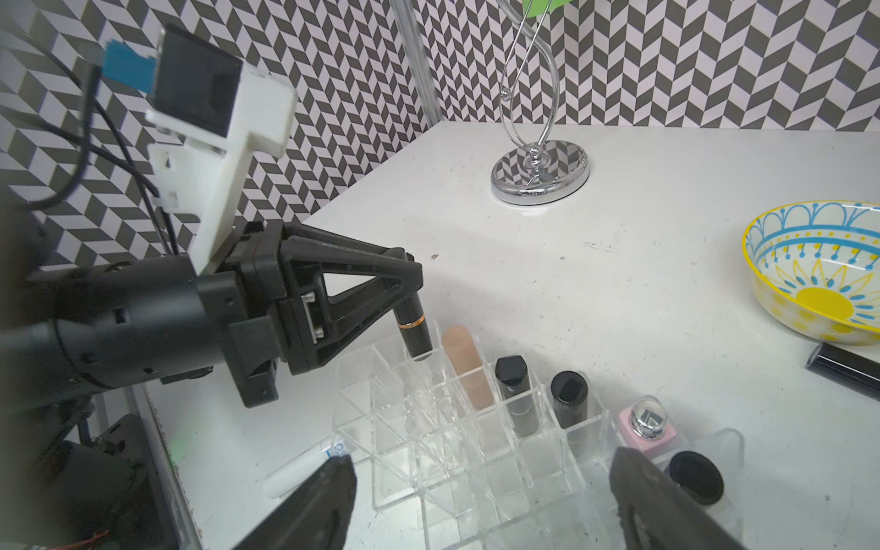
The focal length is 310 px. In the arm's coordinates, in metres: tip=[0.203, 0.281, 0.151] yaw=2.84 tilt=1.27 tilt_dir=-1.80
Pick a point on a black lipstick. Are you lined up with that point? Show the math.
Black lipstick: pixel (414, 333)
Spot straight below the gripper: (526, 546)
Gap right in the image ~ -0.058 m
Gap up in the image ~ 0.105 m
Image right, in the arm's axes = (cos(yaw), sin(yaw)) = (cos(2.84), sin(2.84)) = (-0.955, 0.297)
Image up, in the arm's axes = (-sin(yaw), cos(yaw)) = (-0.297, -0.955)
Move = gap right * image right + gap up * image up = -0.058 * (-0.955, 0.297) + 0.105 * (-0.297, -0.955) = (0.024, -0.118) m
Target = tip + move = (0.203, 0.281) + (0.024, -0.118) = (0.227, 0.163) m
Length of the move = sqrt(0.024**2 + (-0.118)**2) = 0.120 m
Lined up (within 0.02 m)? 0.120 >= 0.02, so no
